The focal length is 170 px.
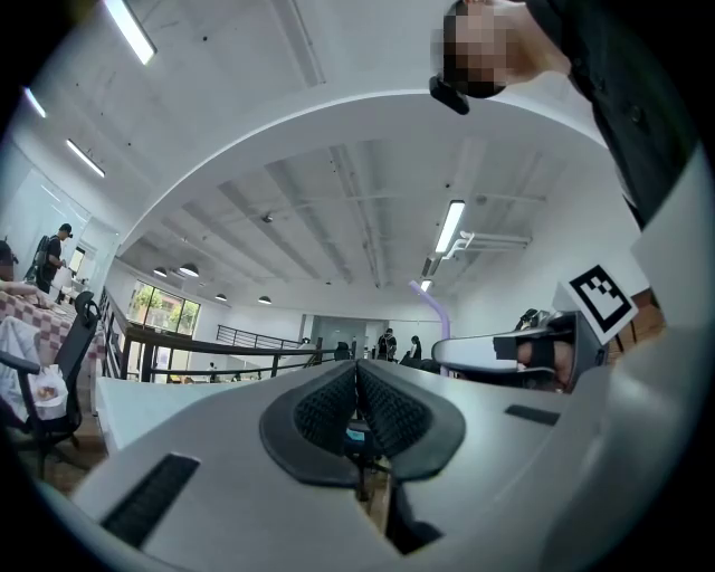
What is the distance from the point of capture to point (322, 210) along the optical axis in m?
3.083

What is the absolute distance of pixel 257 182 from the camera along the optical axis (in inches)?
98.66

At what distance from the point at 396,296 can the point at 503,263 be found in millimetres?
3600

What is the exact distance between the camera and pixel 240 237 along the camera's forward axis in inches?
161.00

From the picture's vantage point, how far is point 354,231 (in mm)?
3622

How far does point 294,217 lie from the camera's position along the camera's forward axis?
339.9 cm

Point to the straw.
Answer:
(445, 324)

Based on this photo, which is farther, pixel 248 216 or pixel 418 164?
pixel 248 216

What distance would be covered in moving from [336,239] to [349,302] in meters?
2.886

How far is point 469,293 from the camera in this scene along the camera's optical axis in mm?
4431

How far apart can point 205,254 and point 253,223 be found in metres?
2.882

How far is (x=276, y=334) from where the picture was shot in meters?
6.179

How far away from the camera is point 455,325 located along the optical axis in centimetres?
516.6

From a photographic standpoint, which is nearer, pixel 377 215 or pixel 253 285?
pixel 377 215

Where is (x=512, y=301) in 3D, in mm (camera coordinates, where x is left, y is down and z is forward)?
(-3151, 406, 2661)

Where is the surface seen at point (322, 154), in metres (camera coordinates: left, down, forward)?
(0.470, -1.765, 1.998)

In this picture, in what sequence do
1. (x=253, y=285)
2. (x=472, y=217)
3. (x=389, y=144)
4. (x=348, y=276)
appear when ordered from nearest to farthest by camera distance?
(x=389, y=144)
(x=472, y=217)
(x=348, y=276)
(x=253, y=285)

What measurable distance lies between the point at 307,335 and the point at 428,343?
446.0 cm
